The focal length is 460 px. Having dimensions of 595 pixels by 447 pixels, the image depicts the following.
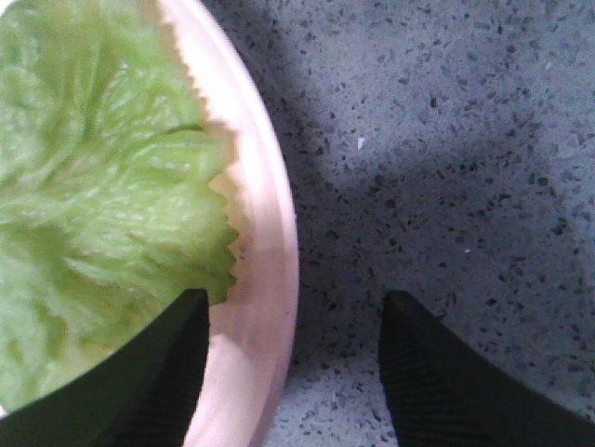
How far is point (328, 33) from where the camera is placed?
132mm

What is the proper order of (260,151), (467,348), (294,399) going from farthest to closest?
(294,399)
(260,151)
(467,348)

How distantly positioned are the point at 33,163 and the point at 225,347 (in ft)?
0.24

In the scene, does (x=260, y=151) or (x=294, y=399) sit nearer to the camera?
(x=260, y=151)

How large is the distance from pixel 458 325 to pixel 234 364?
0.06 meters

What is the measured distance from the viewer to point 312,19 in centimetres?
13.2

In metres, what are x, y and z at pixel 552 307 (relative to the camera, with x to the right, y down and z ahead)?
(0.069, 0.027, 0.126)

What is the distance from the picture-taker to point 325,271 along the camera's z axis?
0.14 m

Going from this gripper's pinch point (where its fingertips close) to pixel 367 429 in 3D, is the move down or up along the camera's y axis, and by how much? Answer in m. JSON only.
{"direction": "down", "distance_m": 0.034}

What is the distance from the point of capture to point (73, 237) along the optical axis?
0.435 feet

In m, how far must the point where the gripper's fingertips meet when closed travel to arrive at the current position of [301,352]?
0.02

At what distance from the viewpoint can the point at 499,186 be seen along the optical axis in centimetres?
12.7

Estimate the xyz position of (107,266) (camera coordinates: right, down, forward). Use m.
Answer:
(-0.054, 0.016, 0.132)

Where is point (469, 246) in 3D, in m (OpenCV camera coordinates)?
(0.048, 0.010, 0.128)

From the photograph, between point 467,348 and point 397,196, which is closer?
point 467,348

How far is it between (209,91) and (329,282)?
63 millimetres

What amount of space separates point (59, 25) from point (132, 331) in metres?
0.09

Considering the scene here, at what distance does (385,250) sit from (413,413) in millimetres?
47

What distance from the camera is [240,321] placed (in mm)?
128

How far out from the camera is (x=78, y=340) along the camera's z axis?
0.434 feet

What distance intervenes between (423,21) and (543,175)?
0.05 meters

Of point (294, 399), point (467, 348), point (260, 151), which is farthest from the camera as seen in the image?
point (294, 399)

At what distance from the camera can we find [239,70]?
0.11m

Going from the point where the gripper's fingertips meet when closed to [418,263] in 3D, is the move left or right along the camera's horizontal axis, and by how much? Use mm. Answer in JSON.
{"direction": "right", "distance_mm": 34}

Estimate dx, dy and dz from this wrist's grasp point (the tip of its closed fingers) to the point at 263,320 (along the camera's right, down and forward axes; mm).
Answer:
(-9, -1, 1)

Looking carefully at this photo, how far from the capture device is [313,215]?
0.442ft
